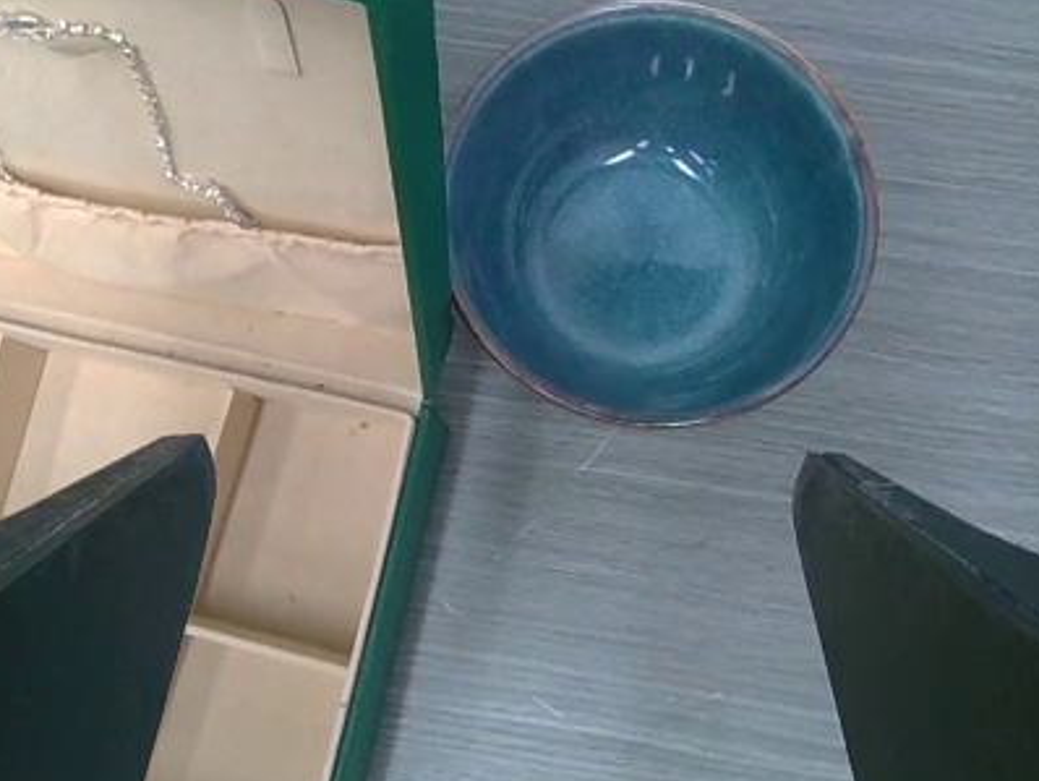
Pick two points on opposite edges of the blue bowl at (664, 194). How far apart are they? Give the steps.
True size ≈ 13.8 cm
Edges: (663, 3), (663, 424)
Size in the image = 424 − 3 = 421 px
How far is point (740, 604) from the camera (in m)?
0.359
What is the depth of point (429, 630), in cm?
36.1
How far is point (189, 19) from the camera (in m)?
0.209
